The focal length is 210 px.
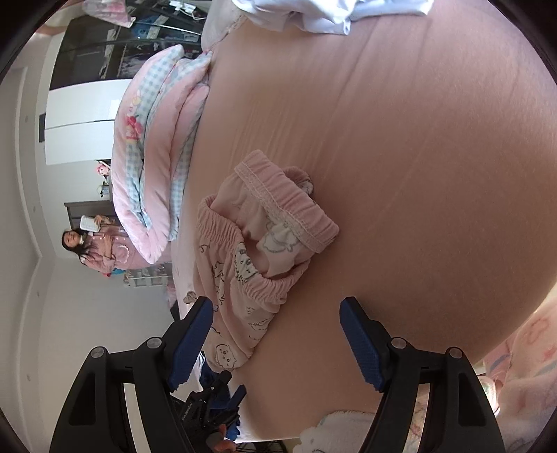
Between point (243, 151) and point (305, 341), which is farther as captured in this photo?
point (243, 151)

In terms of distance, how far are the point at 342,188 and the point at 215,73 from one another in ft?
2.165

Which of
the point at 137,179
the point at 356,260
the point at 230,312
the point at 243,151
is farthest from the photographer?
the point at 137,179

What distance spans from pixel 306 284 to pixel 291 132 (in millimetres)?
133

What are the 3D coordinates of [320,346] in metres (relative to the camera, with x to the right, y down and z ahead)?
(0.032, 0.080, 0.150)

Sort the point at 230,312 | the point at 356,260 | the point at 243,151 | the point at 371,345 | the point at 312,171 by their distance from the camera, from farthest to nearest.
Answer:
the point at 243,151 → the point at 230,312 → the point at 312,171 → the point at 356,260 → the point at 371,345

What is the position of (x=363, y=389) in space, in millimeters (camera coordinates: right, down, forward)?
(57, 99, 113)

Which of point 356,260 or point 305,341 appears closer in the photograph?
point 356,260

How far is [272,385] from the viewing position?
0.735ft

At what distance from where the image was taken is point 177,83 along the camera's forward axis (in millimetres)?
476

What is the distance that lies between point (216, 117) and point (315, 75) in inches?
14.88

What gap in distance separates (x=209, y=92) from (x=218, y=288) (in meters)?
0.665

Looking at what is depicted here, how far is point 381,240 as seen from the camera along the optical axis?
0.104 metres

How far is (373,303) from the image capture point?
0.357 feet

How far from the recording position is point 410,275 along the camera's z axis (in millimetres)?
90

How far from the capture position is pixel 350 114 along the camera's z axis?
0.114 m

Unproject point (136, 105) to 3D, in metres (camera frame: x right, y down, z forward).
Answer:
(-0.496, -0.476, 0.510)

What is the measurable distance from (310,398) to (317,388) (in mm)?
21

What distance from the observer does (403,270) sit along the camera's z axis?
93mm

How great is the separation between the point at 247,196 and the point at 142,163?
2.732ft

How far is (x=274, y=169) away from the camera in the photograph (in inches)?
4.58

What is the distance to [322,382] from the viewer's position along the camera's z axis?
5.82 inches

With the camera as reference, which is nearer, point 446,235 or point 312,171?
point 446,235
